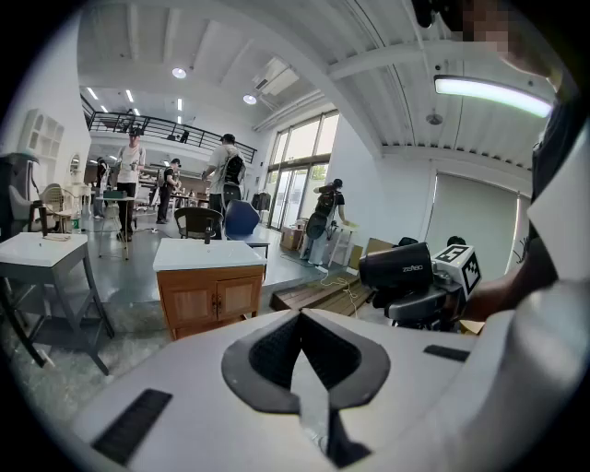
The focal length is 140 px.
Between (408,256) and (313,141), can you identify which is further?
(313,141)

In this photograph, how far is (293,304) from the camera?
4.421 ft

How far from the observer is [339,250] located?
8.611 feet

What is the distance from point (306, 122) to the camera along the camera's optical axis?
4.351m

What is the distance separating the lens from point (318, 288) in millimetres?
1789

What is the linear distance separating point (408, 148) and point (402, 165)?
0.357 meters

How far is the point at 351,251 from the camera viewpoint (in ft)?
9.034

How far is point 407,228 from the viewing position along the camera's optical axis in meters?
2.058

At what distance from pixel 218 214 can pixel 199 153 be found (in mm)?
5600

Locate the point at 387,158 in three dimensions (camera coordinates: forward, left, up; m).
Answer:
(2.280, -1.822, 1.583)

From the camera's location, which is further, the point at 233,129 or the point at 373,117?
the point at 233,129

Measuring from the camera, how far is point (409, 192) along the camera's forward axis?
6.676 feet

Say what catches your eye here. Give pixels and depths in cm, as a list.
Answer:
- hair dryer (397, 267): 17.4 cm
- sink counter (204, 254): 70.9 cm

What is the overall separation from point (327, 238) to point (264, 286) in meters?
1.563

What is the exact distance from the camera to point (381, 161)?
7.804 ft

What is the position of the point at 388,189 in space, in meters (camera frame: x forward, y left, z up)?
(2.308, -1.758, 0.910)

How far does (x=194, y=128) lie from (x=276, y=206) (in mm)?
4879

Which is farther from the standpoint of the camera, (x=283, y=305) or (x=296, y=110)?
(x=296, y=110)
